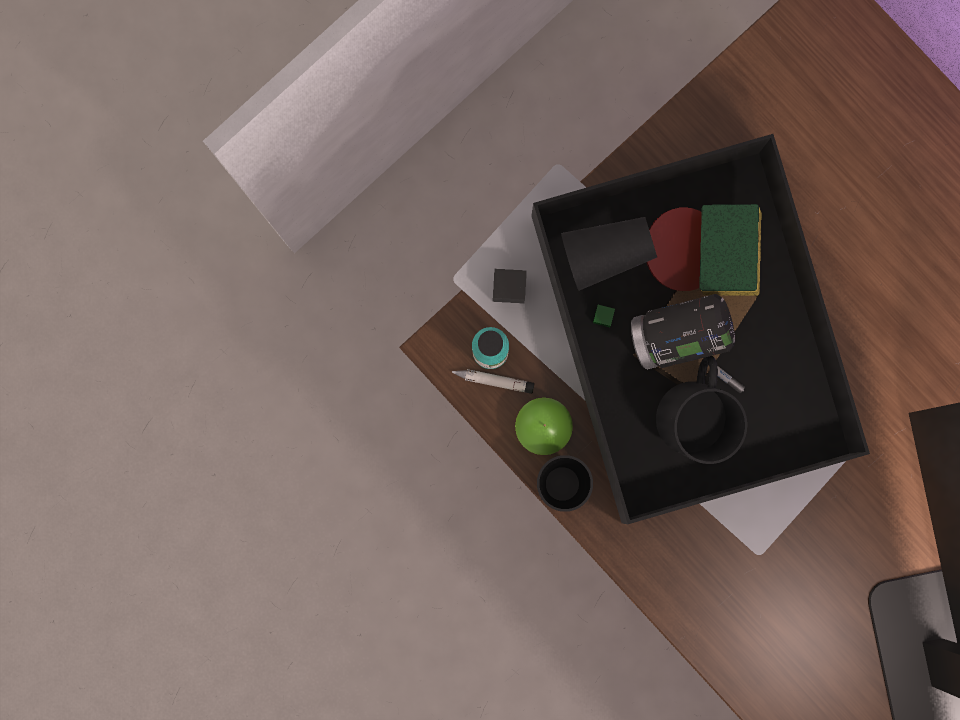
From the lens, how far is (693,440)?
2.606 meters

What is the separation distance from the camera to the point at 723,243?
2.559 meters

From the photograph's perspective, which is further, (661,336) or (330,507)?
(330,507)

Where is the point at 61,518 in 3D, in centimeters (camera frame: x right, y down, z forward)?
(-66.9, 25.3, 342.1)

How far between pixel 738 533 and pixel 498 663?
844mm

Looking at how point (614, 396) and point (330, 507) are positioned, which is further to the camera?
point (330, 507)

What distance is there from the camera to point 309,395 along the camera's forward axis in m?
3.432

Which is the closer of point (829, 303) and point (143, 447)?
point (829, 303)

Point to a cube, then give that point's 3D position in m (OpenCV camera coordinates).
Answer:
(603, 315), at (0.153, -0.055, 2.650)

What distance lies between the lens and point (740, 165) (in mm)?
2684

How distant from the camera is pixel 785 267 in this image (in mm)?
2675

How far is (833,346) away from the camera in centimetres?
255.5

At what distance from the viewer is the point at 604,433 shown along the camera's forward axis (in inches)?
100.23

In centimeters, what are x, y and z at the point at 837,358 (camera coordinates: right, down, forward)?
(42.6, -0.2, 255.1)

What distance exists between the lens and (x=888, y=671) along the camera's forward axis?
8.649 feet

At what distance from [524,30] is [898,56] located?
81.5 centimetres

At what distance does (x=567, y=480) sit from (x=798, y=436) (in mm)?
292

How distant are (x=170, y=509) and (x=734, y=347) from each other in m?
1.136

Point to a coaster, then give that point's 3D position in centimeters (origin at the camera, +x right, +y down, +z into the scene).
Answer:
[677,249], at (23.9, -13.4, 259.4)
